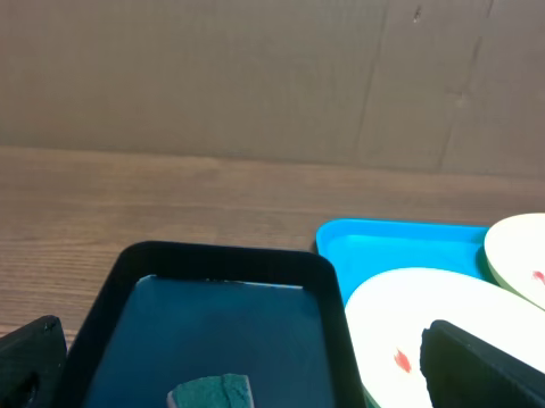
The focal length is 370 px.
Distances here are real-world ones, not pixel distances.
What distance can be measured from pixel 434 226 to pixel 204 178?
0.31 metres

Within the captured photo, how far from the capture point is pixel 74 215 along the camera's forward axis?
0.43 metres

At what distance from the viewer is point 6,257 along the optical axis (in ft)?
1.15

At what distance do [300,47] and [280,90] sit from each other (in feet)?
0.22

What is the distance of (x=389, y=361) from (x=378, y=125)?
41.0cm

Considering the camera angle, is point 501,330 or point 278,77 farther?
point 278,77

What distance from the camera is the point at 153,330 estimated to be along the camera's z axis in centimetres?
28.8

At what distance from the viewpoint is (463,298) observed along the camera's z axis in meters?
0.34

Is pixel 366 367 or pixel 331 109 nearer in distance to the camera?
pixel 366 367

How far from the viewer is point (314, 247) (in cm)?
41.8

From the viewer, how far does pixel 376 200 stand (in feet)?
1.73

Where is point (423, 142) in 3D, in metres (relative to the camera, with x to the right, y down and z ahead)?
(0.244, -0.100, 0.618)

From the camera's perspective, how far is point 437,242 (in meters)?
0.44

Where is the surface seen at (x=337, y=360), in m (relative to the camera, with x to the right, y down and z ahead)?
(0.046, 0.113, 0.268)

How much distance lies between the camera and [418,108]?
591mm

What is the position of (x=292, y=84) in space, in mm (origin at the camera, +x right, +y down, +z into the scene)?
(30, -183, 570)

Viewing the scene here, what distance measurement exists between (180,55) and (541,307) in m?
0.53

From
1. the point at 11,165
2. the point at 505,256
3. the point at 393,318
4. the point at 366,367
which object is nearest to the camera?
the point at 366,367

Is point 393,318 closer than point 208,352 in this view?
No

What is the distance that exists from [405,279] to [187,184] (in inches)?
12.37

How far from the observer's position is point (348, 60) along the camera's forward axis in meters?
0.56

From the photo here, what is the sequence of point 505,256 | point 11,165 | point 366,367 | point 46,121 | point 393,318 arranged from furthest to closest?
point 46,121, point 11,165, point 505,256, point 393,318, point 366,367

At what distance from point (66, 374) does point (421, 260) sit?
0.35 m
